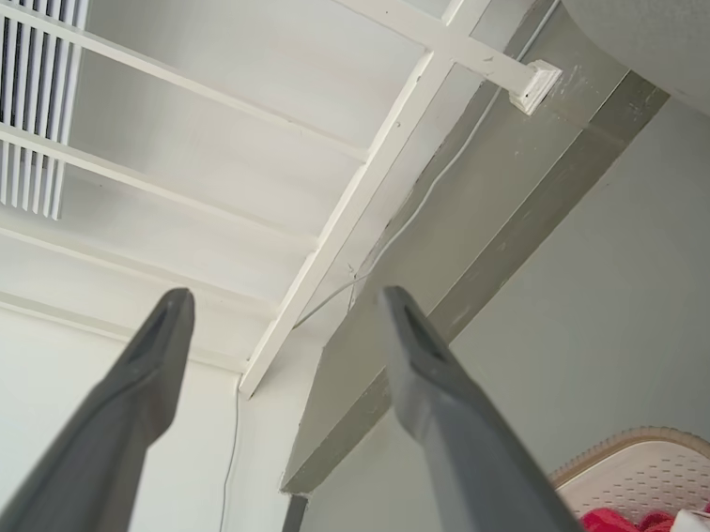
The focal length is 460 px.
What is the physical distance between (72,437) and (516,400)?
678 mm

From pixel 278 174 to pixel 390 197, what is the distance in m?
0.24

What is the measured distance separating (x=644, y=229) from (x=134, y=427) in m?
0.63

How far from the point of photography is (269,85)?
88.8 cm

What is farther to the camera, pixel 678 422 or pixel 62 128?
pixel 62 128

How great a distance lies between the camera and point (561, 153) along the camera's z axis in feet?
2.11

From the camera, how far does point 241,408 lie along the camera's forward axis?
105.2 centimetres

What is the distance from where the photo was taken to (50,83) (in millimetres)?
656

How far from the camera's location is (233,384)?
1049 mm

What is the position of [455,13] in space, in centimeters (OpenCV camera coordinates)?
(13.2, -33.5, 64.3)

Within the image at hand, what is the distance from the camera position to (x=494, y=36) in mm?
857

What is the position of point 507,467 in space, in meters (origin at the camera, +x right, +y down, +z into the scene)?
(0.021, 0.028, 0.069)

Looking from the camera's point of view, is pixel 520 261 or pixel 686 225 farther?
pixel 520 261

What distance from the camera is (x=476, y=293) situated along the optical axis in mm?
765

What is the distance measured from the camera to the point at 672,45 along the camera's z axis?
0.29 meters

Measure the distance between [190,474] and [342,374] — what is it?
0.41 meters

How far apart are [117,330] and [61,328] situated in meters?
0.13

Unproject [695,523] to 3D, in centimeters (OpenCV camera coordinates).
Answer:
(25.3, 19.3, 38.6)

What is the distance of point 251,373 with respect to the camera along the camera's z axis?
3.339 ft

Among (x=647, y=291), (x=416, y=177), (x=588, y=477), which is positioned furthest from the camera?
(x=416, y=177)

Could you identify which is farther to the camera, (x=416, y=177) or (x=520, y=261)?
(x=416, y=177)

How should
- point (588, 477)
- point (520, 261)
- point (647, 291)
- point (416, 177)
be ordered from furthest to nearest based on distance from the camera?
point (416, 177), point (520, 261), point (647, 291), point (588, 477)

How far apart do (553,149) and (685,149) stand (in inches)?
5.39
